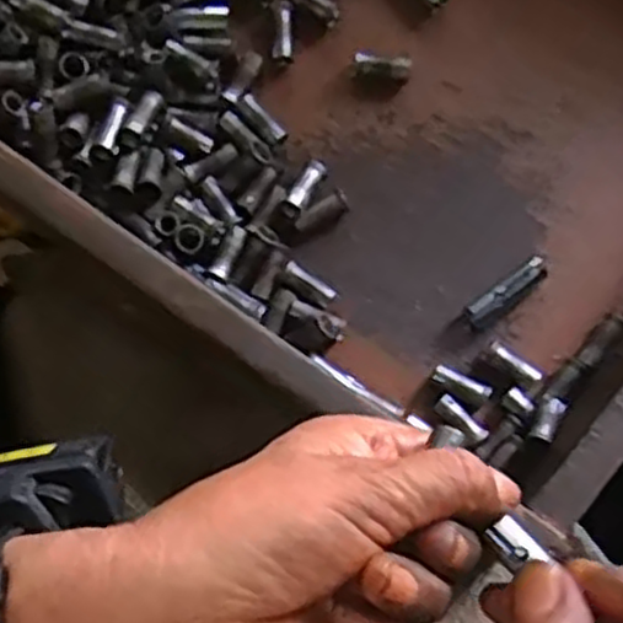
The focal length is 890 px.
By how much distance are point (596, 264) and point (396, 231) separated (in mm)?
88

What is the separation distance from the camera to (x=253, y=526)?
229mm

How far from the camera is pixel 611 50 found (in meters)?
0.423

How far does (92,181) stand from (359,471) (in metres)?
0.202

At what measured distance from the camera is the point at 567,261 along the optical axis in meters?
0.410

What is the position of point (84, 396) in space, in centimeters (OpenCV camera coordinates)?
(-10.5, 3.9, 40.3)

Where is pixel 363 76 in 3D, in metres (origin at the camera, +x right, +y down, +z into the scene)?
(0.021, -0.101, 0.419)

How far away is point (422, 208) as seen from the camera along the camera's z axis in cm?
41.8

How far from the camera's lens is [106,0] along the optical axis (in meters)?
0.395

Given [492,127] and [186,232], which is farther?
[492,127]

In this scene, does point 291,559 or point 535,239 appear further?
point 535,239

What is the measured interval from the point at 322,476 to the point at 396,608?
41 mm

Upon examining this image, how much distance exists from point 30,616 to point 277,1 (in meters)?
0.296

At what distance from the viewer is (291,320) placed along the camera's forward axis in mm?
393

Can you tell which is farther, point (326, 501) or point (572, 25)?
point (572, 25)

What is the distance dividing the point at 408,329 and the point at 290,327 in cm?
5.3

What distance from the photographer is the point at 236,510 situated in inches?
9.12

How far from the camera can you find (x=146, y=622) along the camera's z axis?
22.2 centimetres

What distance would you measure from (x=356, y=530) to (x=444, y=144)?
234 mm

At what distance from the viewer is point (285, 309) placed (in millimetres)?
393

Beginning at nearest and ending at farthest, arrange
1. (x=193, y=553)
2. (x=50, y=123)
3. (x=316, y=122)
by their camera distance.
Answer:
1. (x=193, y=553)
2. (x=50, y=123)
3. (x=316, y=122)

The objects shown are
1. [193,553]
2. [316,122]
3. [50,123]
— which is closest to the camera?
[193,553]

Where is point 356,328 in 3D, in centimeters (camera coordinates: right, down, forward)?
(1.9, 0.9, 40.2)
